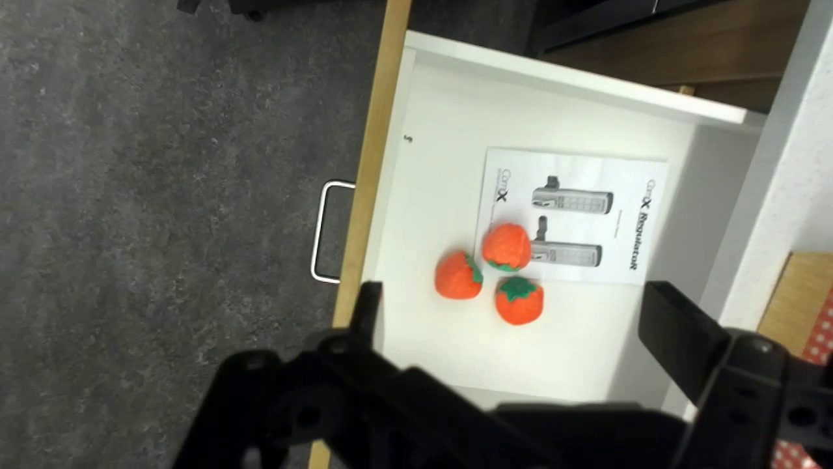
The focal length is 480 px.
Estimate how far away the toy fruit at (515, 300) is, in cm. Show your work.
True size ≈ 5.2 cm
Opposite edges: (495, 300), (543, 300)
Apparent size = 543 - 495 = 48 px
Depth = focal length · true size / apparent size = 480 · 5.2 / 48 = 52.0 cm
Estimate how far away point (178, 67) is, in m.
1.143
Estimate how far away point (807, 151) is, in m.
0.397
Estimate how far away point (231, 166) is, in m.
1.214
